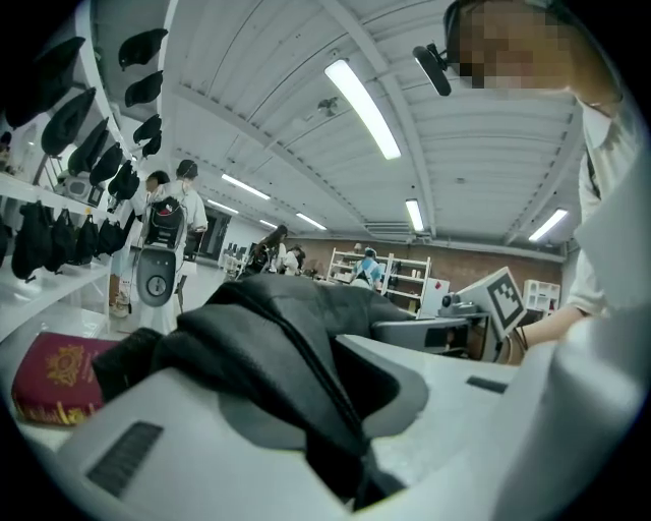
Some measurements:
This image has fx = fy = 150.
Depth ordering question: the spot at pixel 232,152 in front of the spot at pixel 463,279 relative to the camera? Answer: Yes.
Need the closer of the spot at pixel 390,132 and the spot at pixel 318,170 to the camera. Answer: In the comparison between the spot at pixel 390,132 and the spot at pixel 318,170, the closer to the camera is the spot at pixel 390,132.
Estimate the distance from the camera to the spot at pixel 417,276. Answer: In this image, the depth of the spot at pixel 417,276 is roughly 3.58 meters.
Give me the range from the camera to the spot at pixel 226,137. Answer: The distance from the camera to the spot at pixel 226,137 comes out to 2.04 meters.
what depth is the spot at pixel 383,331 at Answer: The distance from the camera to the spot at pixel 383,331 comes out to 0.15 meters.
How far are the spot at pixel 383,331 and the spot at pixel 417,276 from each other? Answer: The estimated distance from the spot at pixel 417,276 to the spot at pixel 383,331 is 4.16 meters.
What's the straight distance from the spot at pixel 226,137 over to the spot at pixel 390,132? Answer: In the real scene, the spot at pixel 226,137 and the spot at pixel 390,132 are separated by 2.73 meters, point to point.
